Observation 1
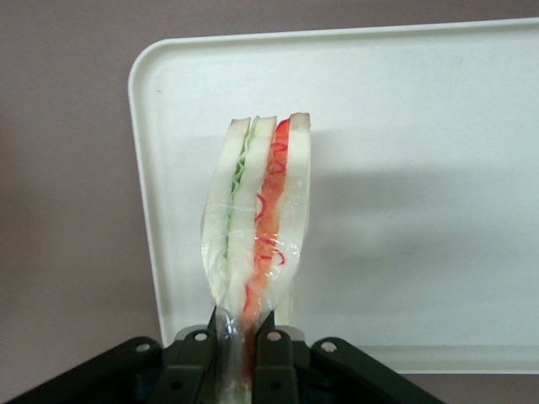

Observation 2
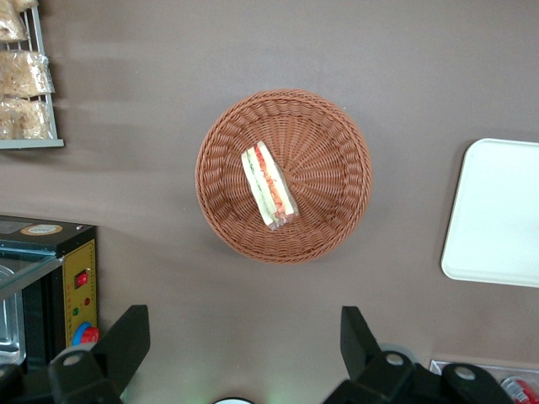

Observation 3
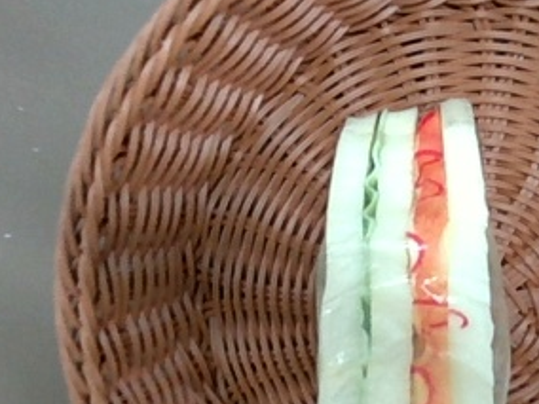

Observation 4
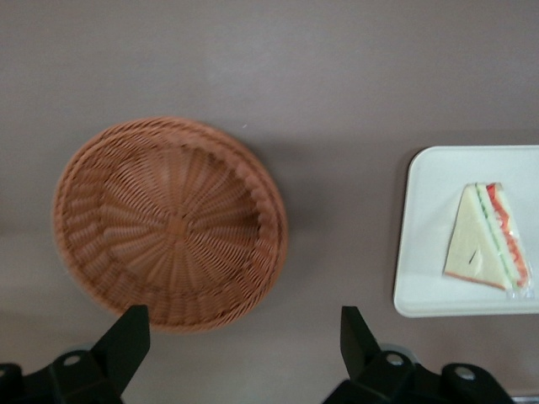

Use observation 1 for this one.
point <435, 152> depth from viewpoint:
24 centimetres
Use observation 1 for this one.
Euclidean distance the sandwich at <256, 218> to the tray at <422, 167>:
15 centimetres
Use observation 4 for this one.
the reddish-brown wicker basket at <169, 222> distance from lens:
45 centimetres
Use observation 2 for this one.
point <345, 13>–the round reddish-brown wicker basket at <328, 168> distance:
26 centimetres
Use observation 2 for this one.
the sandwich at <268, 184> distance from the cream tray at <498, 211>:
43 centimetres
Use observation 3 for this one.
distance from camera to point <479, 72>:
27 centimetres
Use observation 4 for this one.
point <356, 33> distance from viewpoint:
40 centimetres
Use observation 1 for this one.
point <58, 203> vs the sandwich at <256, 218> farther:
point <58, 203>
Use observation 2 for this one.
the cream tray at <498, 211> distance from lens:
60 centimetres
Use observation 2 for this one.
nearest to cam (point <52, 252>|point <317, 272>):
point <52, 252>
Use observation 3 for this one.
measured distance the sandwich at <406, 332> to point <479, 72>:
12 centimetres
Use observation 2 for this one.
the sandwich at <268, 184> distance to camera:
51 centimetres
